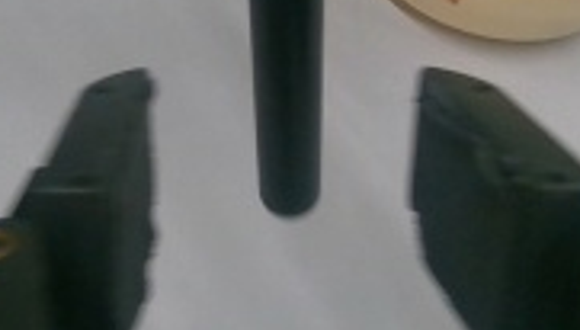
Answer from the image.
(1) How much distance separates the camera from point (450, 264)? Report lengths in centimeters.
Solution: Depth: 9.2 cm.
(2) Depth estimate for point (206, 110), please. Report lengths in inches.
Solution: Depth: 8.5 in.
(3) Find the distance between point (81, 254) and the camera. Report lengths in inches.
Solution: Depth: 2.8 in.
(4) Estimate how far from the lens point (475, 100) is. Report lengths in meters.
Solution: Roughly 0.094 m.
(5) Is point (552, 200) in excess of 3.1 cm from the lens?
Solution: Yep.
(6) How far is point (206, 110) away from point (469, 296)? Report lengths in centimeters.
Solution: ~14.1 cm
